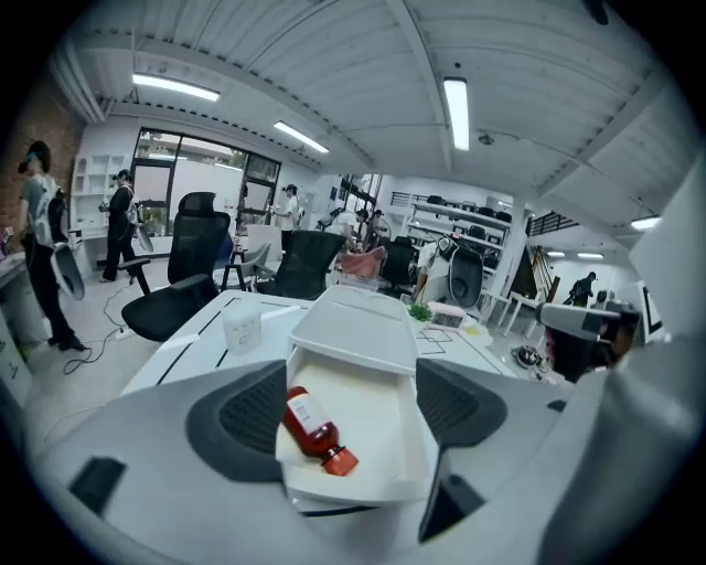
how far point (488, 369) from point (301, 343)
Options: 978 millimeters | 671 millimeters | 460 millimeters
460 millimeters
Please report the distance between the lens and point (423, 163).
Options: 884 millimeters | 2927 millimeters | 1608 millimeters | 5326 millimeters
2927 millimeters
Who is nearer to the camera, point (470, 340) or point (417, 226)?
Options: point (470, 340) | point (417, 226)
point (470, 340)
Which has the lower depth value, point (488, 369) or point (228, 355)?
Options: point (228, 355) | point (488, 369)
point (228, 355)
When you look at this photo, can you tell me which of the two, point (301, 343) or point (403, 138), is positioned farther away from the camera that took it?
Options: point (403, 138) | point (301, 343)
point (403, 138)
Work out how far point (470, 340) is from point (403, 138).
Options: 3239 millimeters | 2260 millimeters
3239 millimeters
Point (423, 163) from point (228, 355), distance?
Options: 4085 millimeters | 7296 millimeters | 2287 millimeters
4085 millimeters
